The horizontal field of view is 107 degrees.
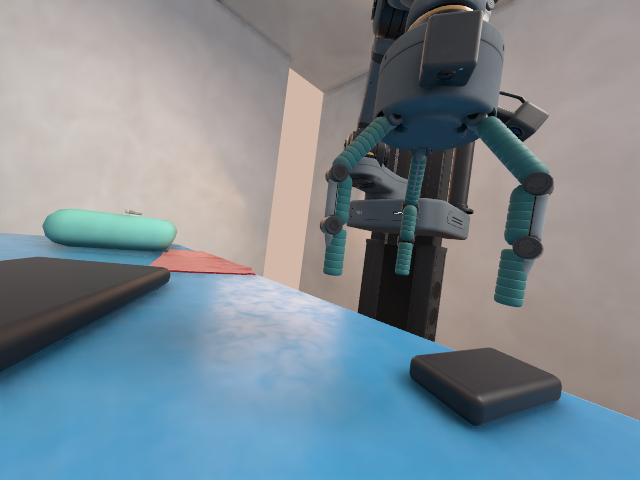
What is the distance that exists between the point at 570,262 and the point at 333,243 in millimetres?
1794

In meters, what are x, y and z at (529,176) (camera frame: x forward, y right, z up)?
(0.157, 0.137, 0.042)

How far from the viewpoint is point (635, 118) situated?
1214mm

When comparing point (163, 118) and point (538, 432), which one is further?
point (163, 118)

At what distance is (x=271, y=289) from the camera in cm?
53.6

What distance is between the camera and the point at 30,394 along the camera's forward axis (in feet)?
0.517

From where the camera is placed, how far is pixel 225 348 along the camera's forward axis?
250 millimetres

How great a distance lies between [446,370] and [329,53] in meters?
2.822

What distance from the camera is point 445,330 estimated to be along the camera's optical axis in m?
1.745

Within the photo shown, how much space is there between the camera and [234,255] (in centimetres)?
219.9

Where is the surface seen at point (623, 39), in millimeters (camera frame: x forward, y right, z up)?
(1265, 1601, 1057)

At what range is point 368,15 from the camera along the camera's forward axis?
73.50 inches

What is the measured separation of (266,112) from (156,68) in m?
0.881

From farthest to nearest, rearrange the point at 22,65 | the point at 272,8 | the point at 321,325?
1. the point at 272,8
2. the point at 22,65
3. the point at 321,325

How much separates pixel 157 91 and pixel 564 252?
2782 millimetres

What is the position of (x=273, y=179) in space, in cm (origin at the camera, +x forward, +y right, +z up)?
(241.1, -46.8, 60.8)

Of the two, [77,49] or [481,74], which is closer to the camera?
[481,74]

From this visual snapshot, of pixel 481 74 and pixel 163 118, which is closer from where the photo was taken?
pixel 481 74

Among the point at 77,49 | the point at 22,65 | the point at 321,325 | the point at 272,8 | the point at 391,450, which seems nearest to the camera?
the point at 391,450

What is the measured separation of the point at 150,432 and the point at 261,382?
7.9 centimetres

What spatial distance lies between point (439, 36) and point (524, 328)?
185.3 cm

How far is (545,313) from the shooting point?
1383mm

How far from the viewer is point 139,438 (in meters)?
0.136
